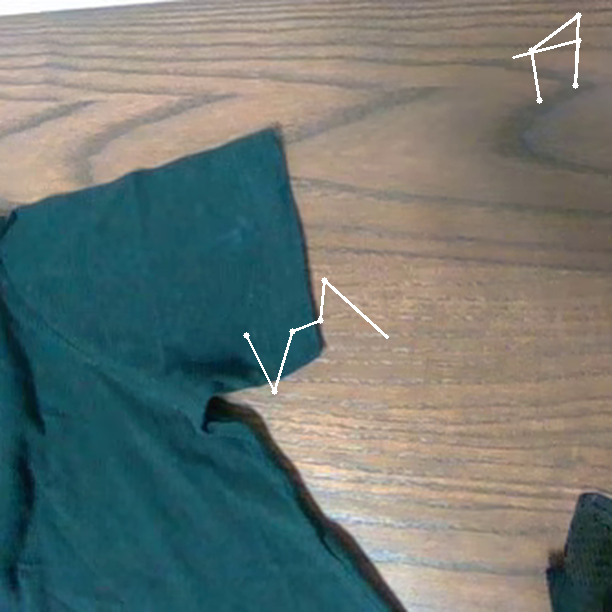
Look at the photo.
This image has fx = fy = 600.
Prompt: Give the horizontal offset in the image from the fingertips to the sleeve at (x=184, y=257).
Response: Just about 0.049 metres to the left.

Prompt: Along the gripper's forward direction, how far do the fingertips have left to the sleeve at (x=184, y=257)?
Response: 0.243 metres along the approach axis.

